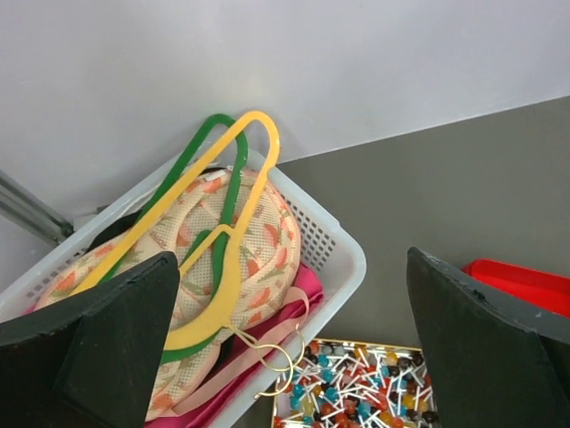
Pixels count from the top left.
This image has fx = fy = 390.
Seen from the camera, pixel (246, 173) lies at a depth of 44.4 centimeters.
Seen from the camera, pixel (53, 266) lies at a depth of 43.1 centimeters.
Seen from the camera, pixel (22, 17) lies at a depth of 30.5 centimeters.
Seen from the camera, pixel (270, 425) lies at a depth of 45.7 centimeters.
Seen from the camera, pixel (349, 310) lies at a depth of 51.3 centimeters.
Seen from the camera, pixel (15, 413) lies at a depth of 6.6 centimeters.
